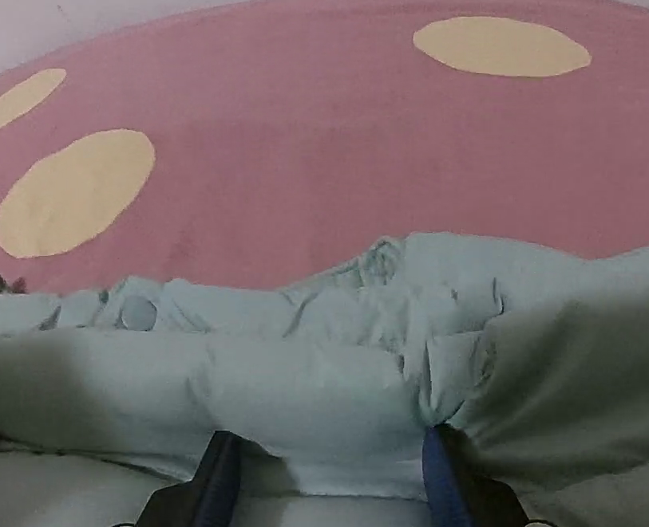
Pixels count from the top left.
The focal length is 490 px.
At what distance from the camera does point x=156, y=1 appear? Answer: Somewhere near 18 in.
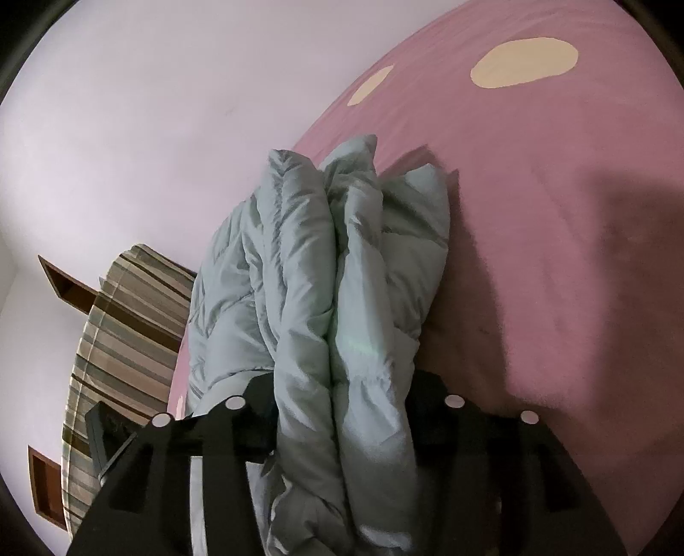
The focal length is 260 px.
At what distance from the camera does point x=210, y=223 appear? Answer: Somewhere near 28 in.
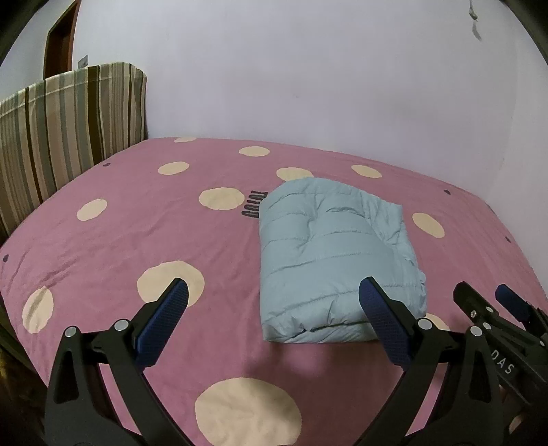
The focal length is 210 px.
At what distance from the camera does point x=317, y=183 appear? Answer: Somewhere near 15 in.
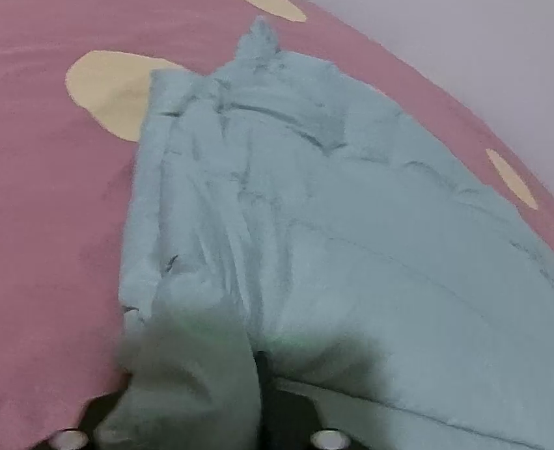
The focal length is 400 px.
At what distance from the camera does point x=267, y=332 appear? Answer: Somewhere near 5 in.
